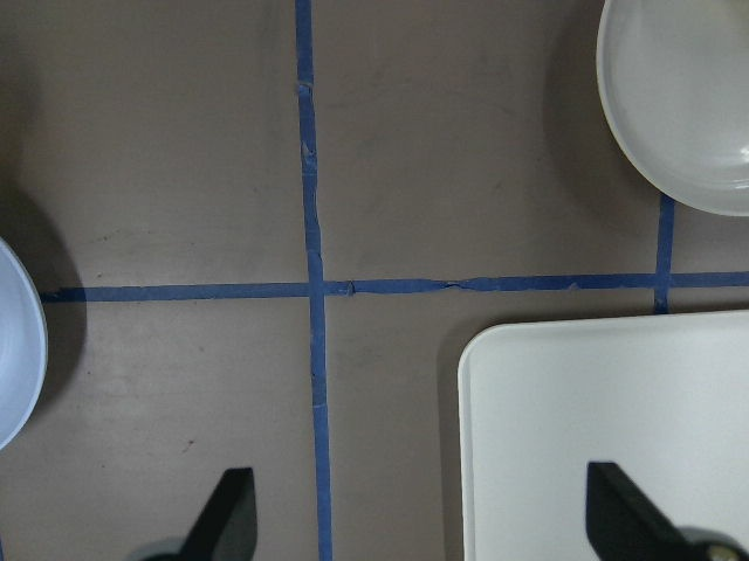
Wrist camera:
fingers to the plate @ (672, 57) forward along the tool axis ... 8 in
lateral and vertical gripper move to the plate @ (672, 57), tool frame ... right by 7 in and up by 7 in
